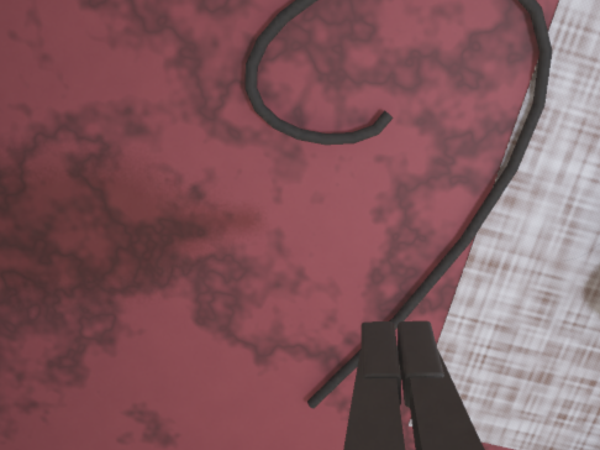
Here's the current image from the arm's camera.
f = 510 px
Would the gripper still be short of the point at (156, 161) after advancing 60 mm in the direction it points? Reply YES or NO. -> YES
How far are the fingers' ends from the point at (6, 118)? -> 22.0 cm
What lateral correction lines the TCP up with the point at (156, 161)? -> 11.2 cm left
